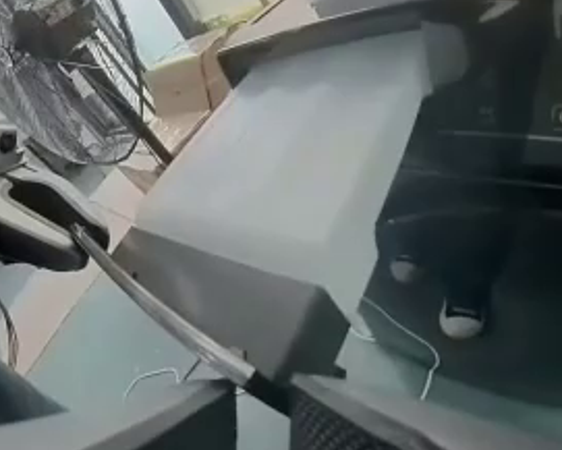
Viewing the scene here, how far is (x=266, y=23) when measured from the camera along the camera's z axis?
0.277m

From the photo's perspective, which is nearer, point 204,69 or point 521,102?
point 521,102

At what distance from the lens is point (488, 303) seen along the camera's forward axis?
47.8 centimetres

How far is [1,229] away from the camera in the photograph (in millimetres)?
179

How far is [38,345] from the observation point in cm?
158.4

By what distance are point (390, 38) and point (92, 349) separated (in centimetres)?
175.5

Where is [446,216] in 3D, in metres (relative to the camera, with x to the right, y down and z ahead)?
(0.136, -0.007, 0.241)

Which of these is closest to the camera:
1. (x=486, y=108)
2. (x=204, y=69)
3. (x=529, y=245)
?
(x=486, y=108)

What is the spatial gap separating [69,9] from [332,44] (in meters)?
0.768

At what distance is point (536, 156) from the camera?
18.4 centimetres

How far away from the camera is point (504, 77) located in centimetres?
16.0

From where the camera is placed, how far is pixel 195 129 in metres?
1.246

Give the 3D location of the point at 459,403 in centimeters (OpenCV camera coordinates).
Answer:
(46.0, 45.3, 68.1)

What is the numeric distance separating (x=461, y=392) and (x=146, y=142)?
1.117m

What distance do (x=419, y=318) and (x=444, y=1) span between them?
22.94 inches

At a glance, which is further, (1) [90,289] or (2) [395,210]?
(1) [90,289]

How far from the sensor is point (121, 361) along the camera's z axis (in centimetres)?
125.5

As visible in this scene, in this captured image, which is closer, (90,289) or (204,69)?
(204,69)

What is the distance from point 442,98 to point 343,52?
0.082m

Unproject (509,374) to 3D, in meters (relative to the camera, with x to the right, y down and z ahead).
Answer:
(0.483, 0.312, 0.545)

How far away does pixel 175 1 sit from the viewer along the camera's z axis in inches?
56.98

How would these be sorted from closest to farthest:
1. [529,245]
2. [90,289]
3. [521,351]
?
[529,245] < [521,351] < [90,289]

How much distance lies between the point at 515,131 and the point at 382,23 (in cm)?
11.4
